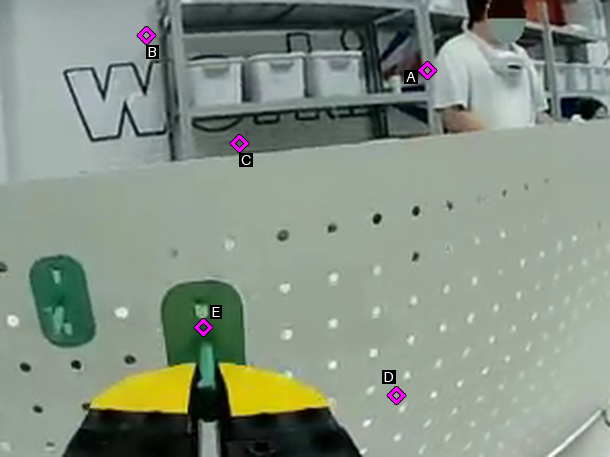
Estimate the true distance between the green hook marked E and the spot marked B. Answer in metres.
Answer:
It comes to 2.62m.
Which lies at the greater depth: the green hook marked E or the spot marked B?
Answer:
The more distant is the spot marked B.
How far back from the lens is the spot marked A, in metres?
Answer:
It's 2.39m away.
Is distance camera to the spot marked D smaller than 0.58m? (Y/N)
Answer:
Y
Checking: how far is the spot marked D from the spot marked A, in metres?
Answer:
It's about 2.46m.
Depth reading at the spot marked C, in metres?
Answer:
2.61m.
